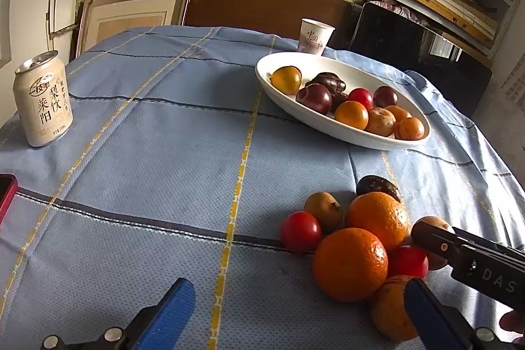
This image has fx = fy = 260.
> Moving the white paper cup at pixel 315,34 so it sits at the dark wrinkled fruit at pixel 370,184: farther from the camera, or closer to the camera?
Closer
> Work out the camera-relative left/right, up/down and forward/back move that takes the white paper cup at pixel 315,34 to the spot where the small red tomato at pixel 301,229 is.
3.2 cm left, then 37.2 cm down, then 27.7 cm back
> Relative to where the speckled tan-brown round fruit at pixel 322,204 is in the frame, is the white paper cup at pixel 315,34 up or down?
Up
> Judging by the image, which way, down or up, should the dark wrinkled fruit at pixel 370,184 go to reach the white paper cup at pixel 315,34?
Up
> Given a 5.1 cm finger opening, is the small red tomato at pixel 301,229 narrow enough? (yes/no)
Yes
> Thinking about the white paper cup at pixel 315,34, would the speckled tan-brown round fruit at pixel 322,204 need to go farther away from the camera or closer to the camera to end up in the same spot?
Farther
